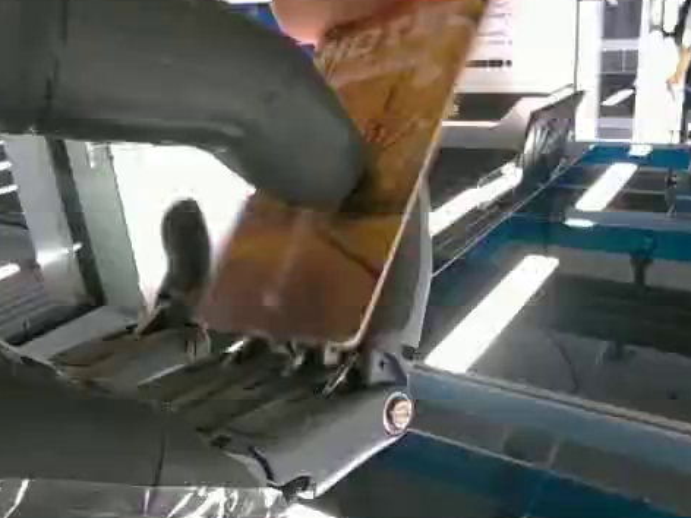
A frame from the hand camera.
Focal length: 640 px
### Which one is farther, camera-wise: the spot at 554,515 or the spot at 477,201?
The spot at 477,201.

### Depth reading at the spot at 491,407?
~247 centimetres.

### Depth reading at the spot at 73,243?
~355 centimetres.

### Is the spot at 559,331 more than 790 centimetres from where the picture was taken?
No.

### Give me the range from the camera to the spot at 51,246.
~355 centimetres.

